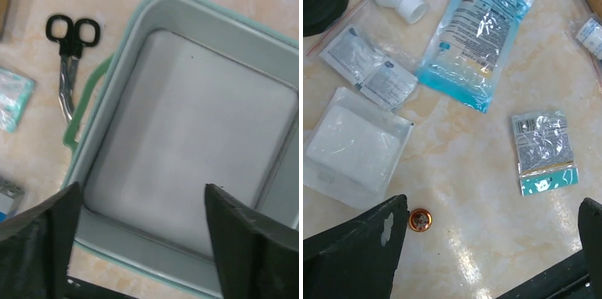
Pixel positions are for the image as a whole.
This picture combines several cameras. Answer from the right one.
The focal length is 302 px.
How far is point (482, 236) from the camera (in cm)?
35.5
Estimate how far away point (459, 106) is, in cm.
35.8
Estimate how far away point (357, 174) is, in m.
0.327
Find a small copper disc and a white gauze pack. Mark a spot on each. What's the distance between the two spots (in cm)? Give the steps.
Small copper disc: at (420, 220), depth ≈ 33.4 cm
White gauze pack: at (351, 146), depth ≈ 32.4 cm
Difference in the image plane ≈ 10.9 cm
Depth difference = 33.4 - 32.4 = 1.0 cm
Distance = sqrt(difference in the image plane^2 + depth difference^2) = sqrt(10.9^2 + 1.0^2) = 10.9 cm
